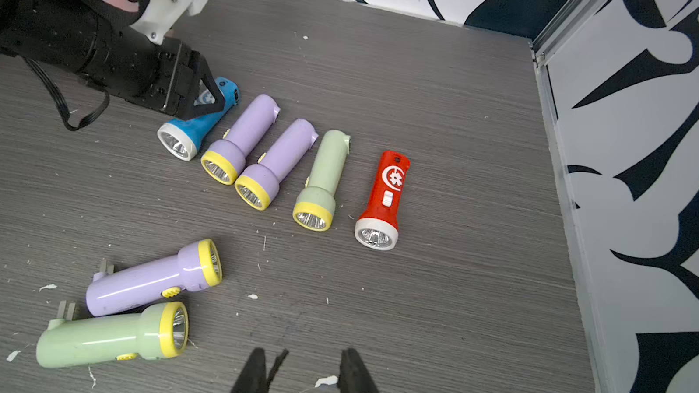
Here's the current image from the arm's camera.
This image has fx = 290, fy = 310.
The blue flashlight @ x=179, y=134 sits thirty centimetres from the gripper's fingertips.
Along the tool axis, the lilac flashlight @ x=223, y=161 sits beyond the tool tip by twenty-five centimetres.
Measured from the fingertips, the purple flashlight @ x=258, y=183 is twenty-four centimetres away.
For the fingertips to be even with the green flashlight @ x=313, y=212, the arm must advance twenty-one centimetres.
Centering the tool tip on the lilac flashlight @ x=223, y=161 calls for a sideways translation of ten centimetres to the left.
